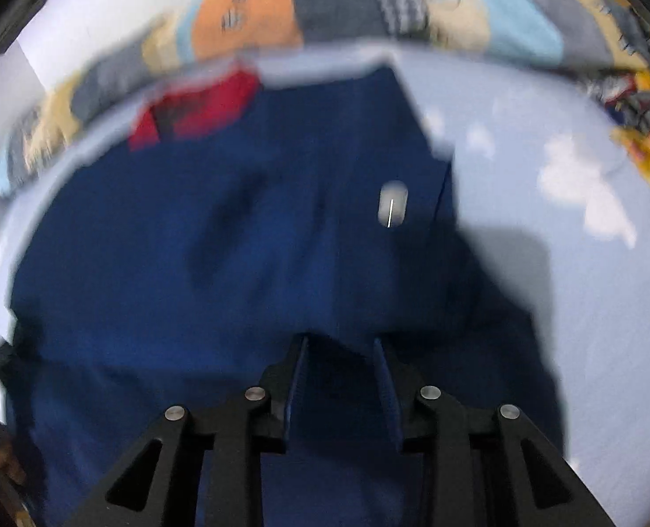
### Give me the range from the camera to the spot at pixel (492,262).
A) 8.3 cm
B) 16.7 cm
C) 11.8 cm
C

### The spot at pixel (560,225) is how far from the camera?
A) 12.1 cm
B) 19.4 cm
A

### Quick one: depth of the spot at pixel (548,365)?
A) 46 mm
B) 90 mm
B

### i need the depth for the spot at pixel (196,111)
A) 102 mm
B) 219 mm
B

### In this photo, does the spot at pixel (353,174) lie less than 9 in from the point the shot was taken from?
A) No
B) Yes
B

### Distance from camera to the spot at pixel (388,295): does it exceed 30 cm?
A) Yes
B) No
B

